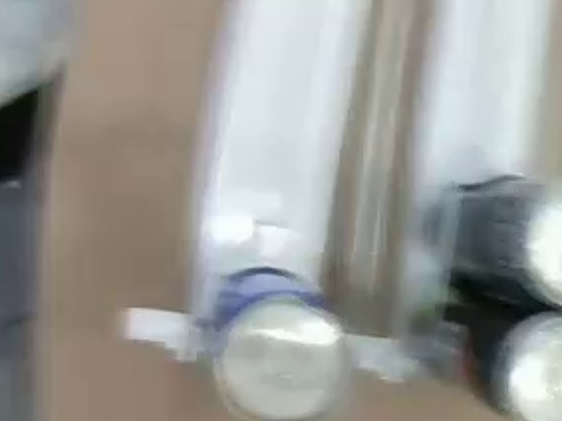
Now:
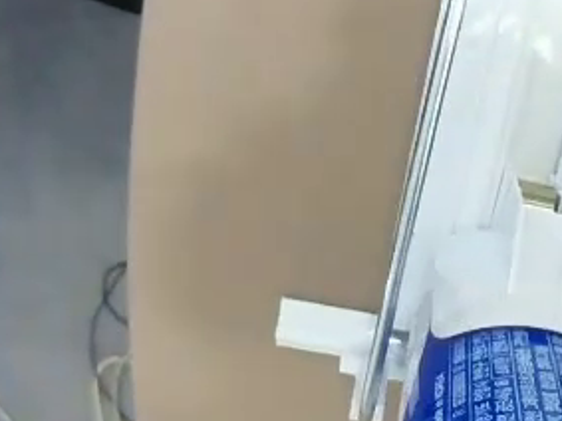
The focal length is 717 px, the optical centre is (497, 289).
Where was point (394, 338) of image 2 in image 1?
[198, 327]
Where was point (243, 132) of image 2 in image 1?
[110, 211]
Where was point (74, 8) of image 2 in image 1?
out of view
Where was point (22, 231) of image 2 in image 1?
out of view
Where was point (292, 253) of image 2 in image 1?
[138, 282]
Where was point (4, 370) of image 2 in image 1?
out of view
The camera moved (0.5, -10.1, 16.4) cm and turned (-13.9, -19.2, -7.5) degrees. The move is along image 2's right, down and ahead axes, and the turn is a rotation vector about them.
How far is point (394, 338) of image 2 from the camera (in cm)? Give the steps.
In image 1: (198, 327)
Lens distortion: too large to triangulate
Depth ≈ 22.5 cm
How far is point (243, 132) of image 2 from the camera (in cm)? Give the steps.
In image 1: (110, 211)
Lens distortion: too large to triangulate
Depth ≈ 20.6 cm
